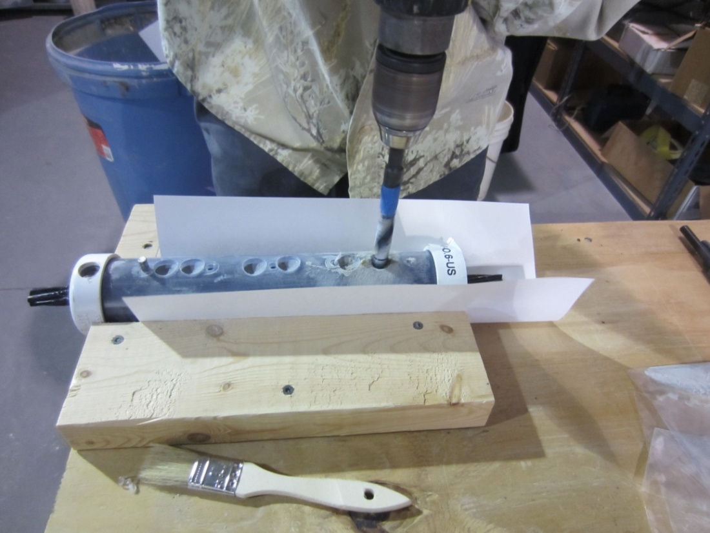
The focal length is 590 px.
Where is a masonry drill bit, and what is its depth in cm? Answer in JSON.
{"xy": [388, 207], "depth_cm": 42.7}
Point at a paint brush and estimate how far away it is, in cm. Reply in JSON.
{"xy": [261, 481], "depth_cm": 40.7}
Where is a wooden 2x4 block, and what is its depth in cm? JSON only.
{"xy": [274, 379], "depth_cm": 43.4}
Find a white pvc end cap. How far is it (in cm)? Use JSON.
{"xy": [87, 290], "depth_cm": 45.8}
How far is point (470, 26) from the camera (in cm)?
49.4
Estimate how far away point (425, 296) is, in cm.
47.6
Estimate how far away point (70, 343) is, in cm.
91.8
